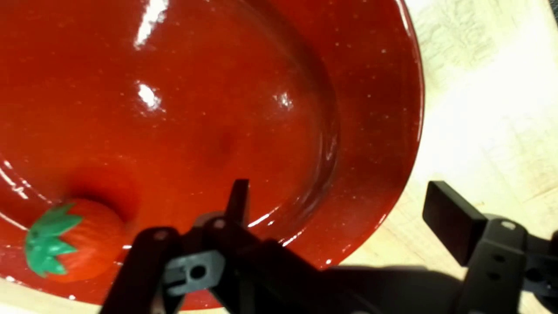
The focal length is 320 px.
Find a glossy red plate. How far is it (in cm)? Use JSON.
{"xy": [173, 96], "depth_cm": 15.2}
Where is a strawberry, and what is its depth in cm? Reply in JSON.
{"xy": [74, 239], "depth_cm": 16.6}
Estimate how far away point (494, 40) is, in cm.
14.8
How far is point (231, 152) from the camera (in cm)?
17.3
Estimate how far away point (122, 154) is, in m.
0.17
